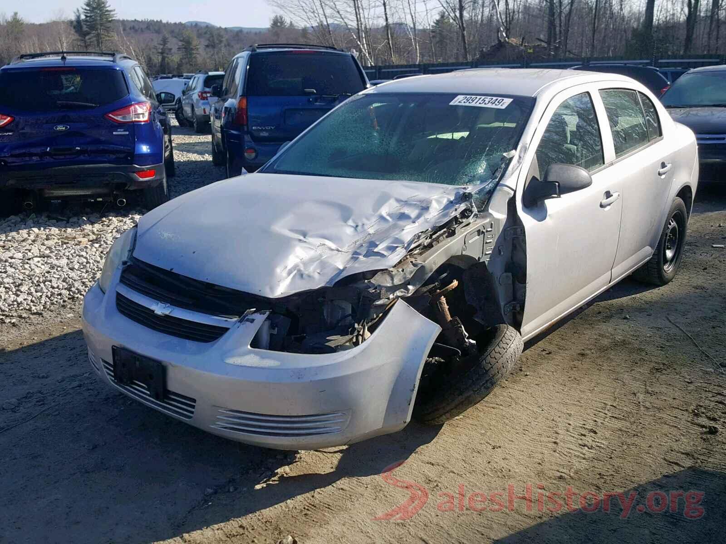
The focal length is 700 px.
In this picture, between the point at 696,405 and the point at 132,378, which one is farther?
the point at 696,405

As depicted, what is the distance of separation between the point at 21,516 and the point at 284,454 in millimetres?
1137

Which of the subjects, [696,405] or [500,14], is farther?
[500,14]

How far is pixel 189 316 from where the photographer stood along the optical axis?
2975 mm

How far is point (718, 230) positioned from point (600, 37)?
1609 inches

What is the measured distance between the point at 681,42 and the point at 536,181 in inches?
1394

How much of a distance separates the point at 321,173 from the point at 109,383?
5.64 ft

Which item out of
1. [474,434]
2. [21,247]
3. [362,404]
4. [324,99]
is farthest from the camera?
[324,99]

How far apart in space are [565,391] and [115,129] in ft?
18.4

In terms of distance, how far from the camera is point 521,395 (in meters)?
3.99

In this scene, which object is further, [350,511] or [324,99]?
[324,99]

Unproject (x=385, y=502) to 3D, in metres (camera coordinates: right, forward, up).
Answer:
(0.10, 2.98, -0.99)

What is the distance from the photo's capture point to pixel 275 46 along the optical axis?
886 centimetres

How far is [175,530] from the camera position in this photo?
2789mm

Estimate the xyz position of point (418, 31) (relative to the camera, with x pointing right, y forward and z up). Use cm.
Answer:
(282, 3559, 1230)

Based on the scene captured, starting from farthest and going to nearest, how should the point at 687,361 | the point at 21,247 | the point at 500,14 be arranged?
1. the point at 500,14
2. the point at 21,247
3. the point at 687,361

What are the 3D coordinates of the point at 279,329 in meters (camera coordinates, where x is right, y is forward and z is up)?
(-0.35, 2.93, -0.24)

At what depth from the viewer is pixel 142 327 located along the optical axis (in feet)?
10.2

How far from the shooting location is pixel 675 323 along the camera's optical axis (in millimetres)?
5016

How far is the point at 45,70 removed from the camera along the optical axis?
7.44 metres

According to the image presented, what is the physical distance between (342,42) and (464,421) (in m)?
31.3

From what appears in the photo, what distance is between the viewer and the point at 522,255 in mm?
3678

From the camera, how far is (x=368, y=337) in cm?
289
